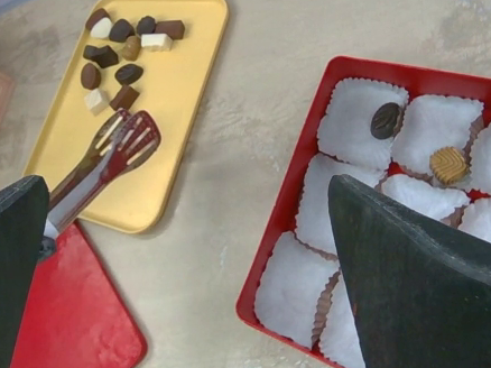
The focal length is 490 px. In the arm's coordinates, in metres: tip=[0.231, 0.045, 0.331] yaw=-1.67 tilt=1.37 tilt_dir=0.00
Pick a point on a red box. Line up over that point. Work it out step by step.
Red box: pixel (478, 83)
Where the gripper would land: (363, 301)
Gap right in the picture ≈ 0.123 m
Gap up in the picture ≈ 0.160 m
Picture right, in the arm's axes = (cos(yaw), sin(yaw)) = (cos(-1.67), sin(-1.67)) = (-0.099, -0.995)
Picture up, in the arm's axes = (-sin(yaw), cos(yaw)) = (0.995, -0.099)
Move = gap right × picture right + gap up × picture up = 0.123 × (-0.099, -0.995) + 0.160 × (0.995, -0.099) = (0.147, -0.138) m
Target = tip + move = (0.231, 0.045) + (0.147, -0.138) = (0.378, -0.093) m
Length of the move = √(0.147² + (-0.138)²) = 0.202 m
Already lined up (within 0.02 m)? 0.202 ≥ 0.02, so no
